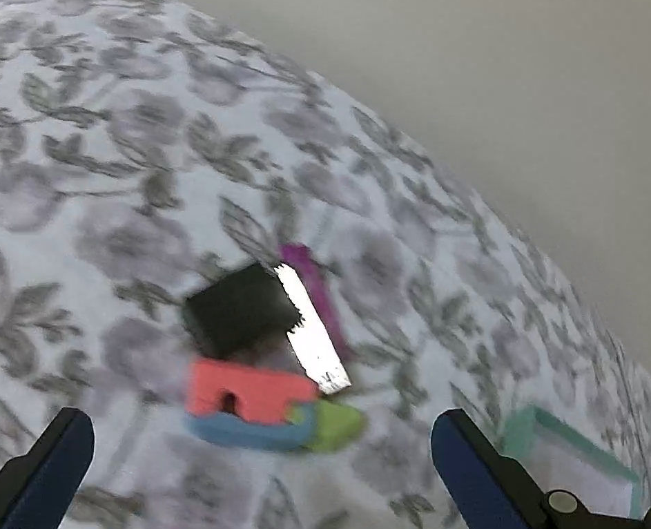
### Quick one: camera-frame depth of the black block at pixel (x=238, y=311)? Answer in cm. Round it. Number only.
22

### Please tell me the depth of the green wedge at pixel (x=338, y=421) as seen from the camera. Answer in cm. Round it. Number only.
23

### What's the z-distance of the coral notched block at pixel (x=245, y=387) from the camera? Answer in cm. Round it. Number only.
21

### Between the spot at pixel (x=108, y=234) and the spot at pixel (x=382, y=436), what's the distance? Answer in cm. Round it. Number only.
21

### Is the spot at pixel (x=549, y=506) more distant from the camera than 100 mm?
no

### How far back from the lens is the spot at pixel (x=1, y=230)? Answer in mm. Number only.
204

